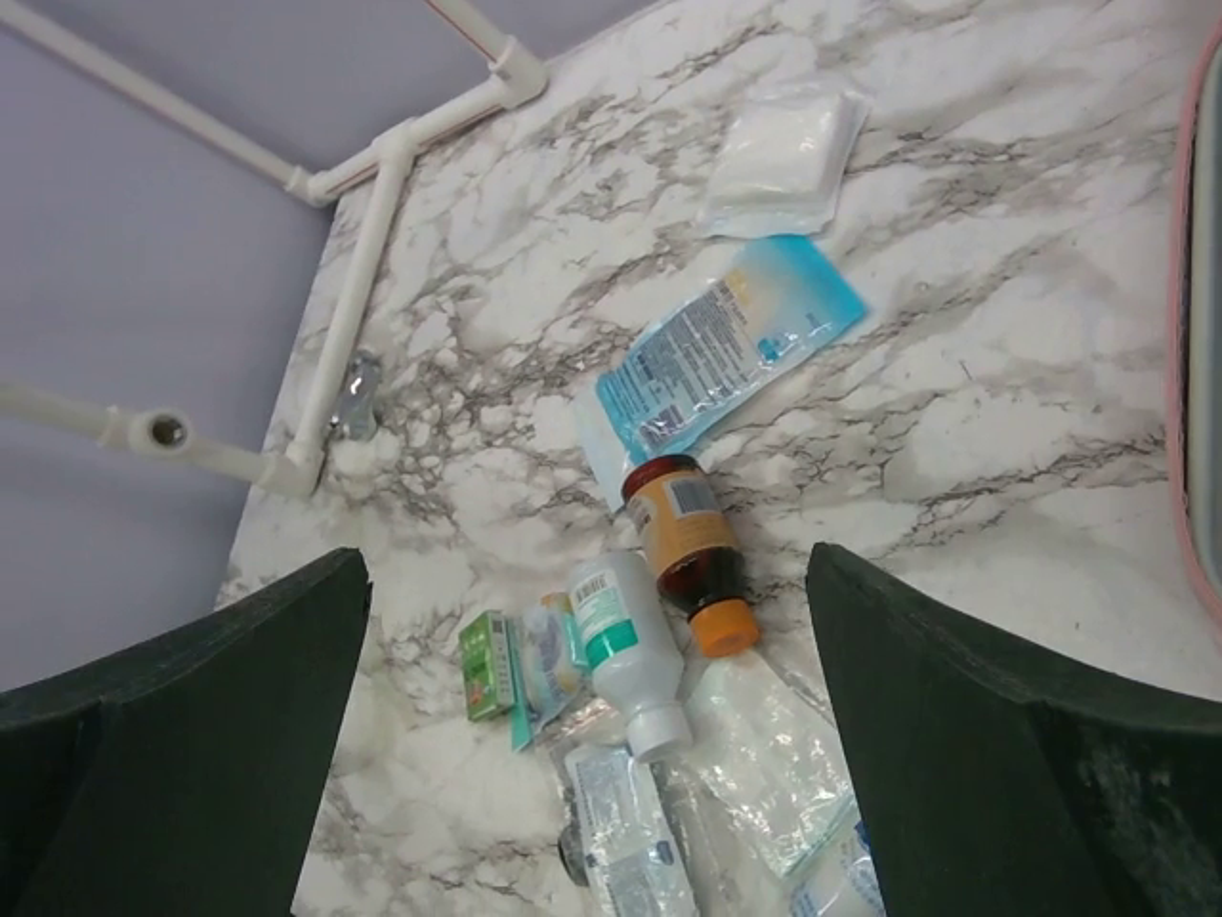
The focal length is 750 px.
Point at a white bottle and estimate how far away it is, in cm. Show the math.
Position in the image: (634, 658)
Edge pixels: (595, 558), (667, 753)
Size in pixels = √((667 − 595)² + (753 − 558)²) = 208 px
Actual size ≈ 10.1 cm
Depth = focal length × actual size ÷ size in pixels = 750 × 10.1 ÷ 208 = 36.4 cm
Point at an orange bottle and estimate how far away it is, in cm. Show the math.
Position in the image: (694, 554)
Edge pixels: (657, 460), (732, 654)
Size in pixels = √((732 − 657)² + (654 − 460)²) = 208 px
Actual size ≈ 10.2 cm
Depth = focal length × actual size ÷ size in pixels = 750 × 10.2 ÷ 208 = 36.8 cm
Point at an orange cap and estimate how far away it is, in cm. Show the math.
Position in the image: (722, 625)
Edge pixels: (697, 639), (752, 617)
Size in pixels = √((752 − 697)² + (639 − 617)²) = 59 px
Actual size ≈ 2.7 cm
Depth = focal length × actual size ÷ size in pixels = 750 × 2.7 ÷ 59 = 34.3 cm
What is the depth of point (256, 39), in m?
0.712
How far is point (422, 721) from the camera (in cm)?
50.1
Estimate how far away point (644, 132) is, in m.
0.546
